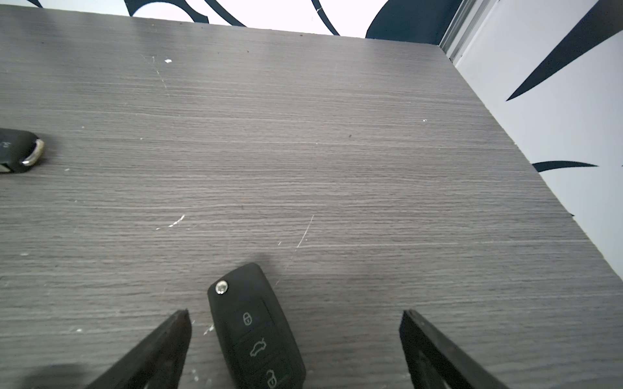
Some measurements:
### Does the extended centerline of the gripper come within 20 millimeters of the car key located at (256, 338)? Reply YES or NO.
NO

